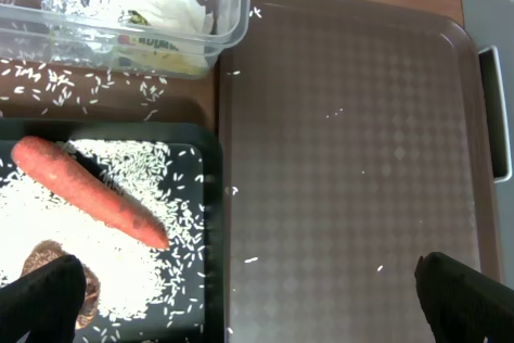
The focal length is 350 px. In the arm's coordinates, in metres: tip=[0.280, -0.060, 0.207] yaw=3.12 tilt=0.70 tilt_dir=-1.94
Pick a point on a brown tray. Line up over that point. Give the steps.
Brown tray: at (354, 130)
Going straight down, the gripper lands at: (179, 235)
Offset right in the image ≈ 0.168 m
Offset up in the image ≈ 0.102 m
Image right, in the arm's axes = (cos(yaw), sin(yaw)) = (cos(3.12), sin(3.12)) = (-1.000, 0.022)
Image up, in the arm's axes = (-sin(yaw), cos(yaw)) = (-0.022, -1.000)
Move = offset right * image right + offset up * image up = 0.168 * (-1.000, 0.022) + 0.102 * (-0.022, -1.000) = (-0.170, -0.098) m
Goal = tip + move = (0.280, -0.060) + (-0.170, -0.098) = (0.110, -0.158) m
Length of the move = sqrt((-0.170)^2 + (-0.098)^2) = 0.196 m
Lined up before the move (within 0.02 m)? 0.196 >= 0.02, so no
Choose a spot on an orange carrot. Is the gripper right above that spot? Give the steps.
Orange carrot: at (38, 156)
Going straight down, the gripper lands at: (179, 235)
Offset right in the image ≈ -0.105 m
Offset up in the image ≈ 0.056 m
Image right, in the arm's axes = (cos(yaw), sin(yaw)) = (cos(3.12), sin(3.12)) = (-1.000, 0.022)
Image up, in the arm's axes = (-sin(yaw), cos(yaw)) = (-0.022, -1.000)
Move = offset right * image right + offset up * image up = -0.105 * (-1.000, 0.022) + 0.056 * (-0.022, -1.000) = (0.104, -0.058) m
Goal = tip + move = (0.280, -0.060) + (0.104, -0.058) = (0.384, -0.118) m
Length of the move = sqrt(0.104^2 + (-0.058)^2) = 0.119 m
Lined up (within 0.02 m)? 0.119 >= 0.02, so no
